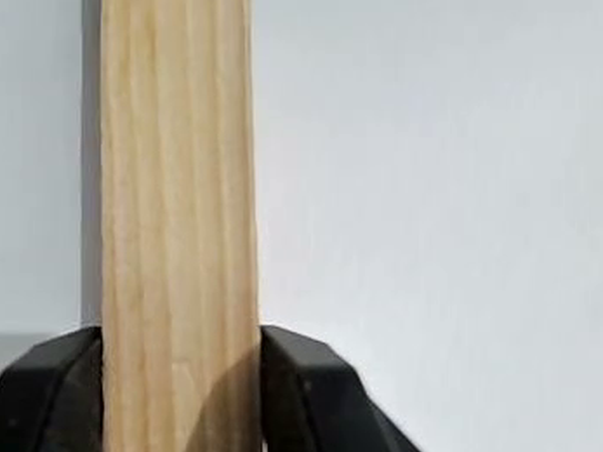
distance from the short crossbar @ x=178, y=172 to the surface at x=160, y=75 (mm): 19
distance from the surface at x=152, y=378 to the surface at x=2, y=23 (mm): 89
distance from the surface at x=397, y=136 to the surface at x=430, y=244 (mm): 25
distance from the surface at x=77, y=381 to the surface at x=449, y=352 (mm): 80
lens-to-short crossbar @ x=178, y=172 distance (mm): 96
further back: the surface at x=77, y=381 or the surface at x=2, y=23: surface at x=2, y=23
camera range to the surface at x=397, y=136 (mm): 127
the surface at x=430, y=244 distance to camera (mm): 124
